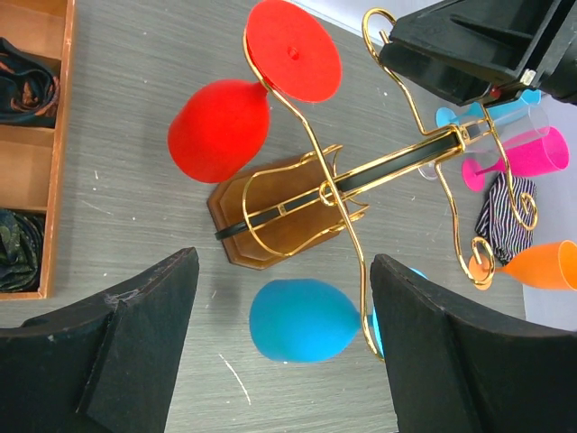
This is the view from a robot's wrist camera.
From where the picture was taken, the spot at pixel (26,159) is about 38.5 centimeters away.
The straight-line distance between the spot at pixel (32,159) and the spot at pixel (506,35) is 45.3 centimeters.
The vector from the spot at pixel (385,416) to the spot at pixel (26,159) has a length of 59.9 centimeters.
